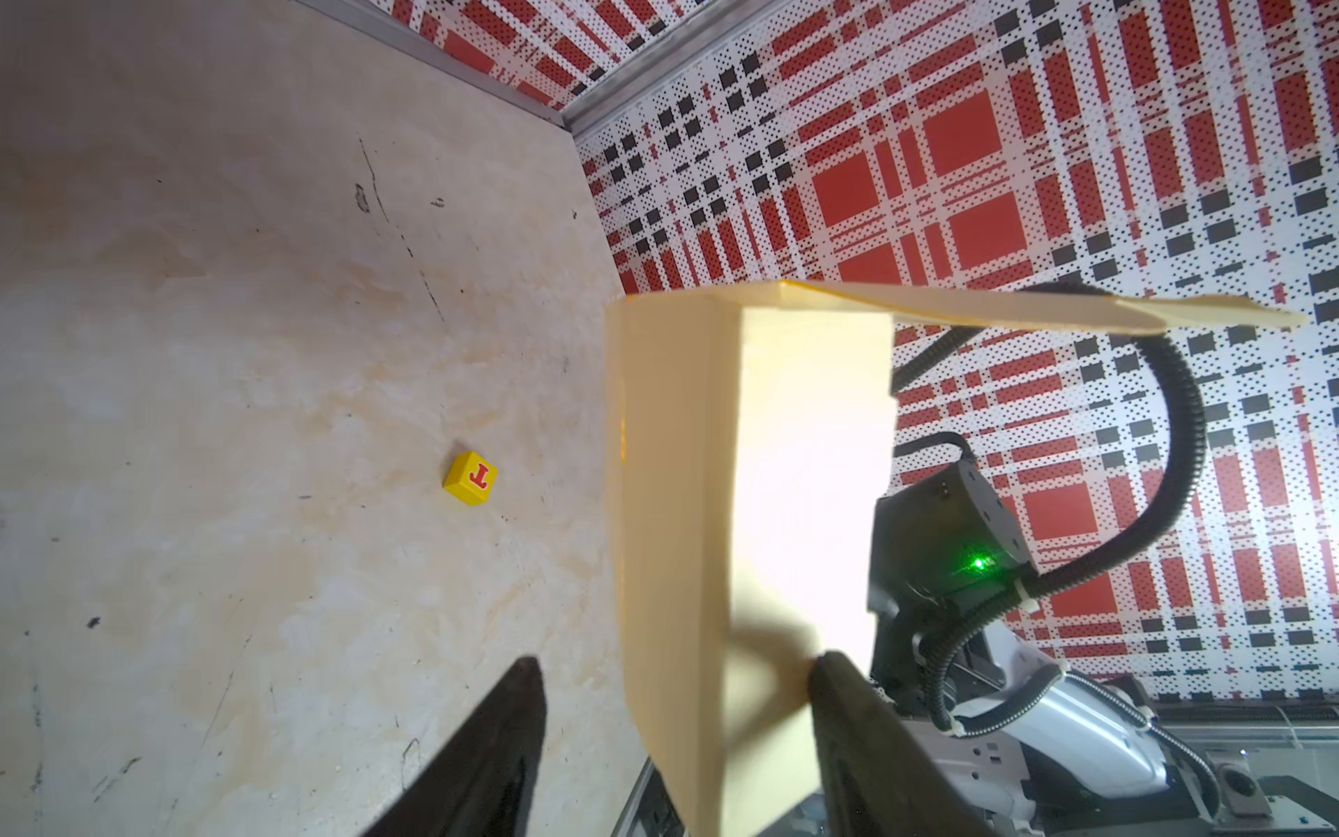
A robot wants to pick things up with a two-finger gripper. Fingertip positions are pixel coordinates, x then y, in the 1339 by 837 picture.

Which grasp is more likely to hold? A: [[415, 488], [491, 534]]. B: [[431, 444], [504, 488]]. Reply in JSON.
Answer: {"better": "B", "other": "misses"}

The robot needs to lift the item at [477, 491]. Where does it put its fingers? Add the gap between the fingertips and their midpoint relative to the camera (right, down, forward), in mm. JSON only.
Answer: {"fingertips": [[446, 518], [485, 448]], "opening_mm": 67, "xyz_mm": [-172, 52, 384]}

